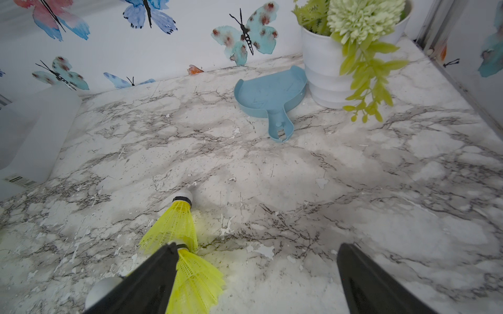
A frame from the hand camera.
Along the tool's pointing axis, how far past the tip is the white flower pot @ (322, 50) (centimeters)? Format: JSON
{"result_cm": 19.1}
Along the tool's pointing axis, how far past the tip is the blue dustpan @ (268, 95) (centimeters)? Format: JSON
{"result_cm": 29.1}
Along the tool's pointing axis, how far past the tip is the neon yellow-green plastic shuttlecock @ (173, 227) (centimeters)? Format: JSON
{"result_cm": 7.6}
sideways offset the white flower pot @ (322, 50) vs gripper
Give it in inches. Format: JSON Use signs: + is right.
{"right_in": 3.4}
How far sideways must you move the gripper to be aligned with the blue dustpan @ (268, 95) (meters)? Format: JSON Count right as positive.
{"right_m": 0.027}
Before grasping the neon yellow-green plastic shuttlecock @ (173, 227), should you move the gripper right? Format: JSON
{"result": false}
